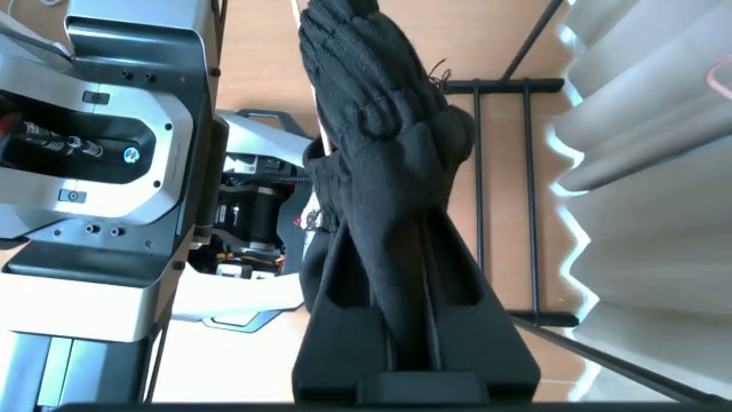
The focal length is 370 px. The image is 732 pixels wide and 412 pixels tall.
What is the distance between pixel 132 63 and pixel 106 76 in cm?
2.9

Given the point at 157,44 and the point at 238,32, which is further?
the point at 238,32

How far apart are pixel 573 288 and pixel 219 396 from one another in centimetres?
116.0

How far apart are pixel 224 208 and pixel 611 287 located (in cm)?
104.3

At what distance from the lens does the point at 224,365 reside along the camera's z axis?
1160 mm

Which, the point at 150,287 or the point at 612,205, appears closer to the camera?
the point at 150,287

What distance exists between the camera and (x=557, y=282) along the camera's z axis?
1.137m

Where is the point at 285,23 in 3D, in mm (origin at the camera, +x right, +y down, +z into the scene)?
(-284, -655, 1329)

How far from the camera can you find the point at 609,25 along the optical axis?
1.068 m

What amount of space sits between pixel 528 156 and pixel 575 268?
378mm

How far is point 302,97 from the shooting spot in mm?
1281

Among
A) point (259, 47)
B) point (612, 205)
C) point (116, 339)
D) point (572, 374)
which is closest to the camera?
point (116, 339)

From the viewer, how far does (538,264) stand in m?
1.149

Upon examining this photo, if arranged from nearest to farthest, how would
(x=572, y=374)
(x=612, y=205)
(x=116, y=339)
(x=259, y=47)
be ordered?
(x=116, y=339), (x=612, y=205), (x=572, y=374), (x=259, y=47)

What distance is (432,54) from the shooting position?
1.291 meters

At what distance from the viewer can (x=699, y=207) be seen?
0.689m

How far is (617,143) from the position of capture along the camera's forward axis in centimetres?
97.5

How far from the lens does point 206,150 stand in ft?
1.405

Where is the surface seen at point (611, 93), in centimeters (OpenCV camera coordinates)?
(61.5, -27.5, 90.7)

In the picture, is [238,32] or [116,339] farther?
[238,32]

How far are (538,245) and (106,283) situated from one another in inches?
44.66

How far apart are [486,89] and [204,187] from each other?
1051 mm

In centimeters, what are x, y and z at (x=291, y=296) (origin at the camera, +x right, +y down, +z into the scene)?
(-18.7, 23.8, 94.7)
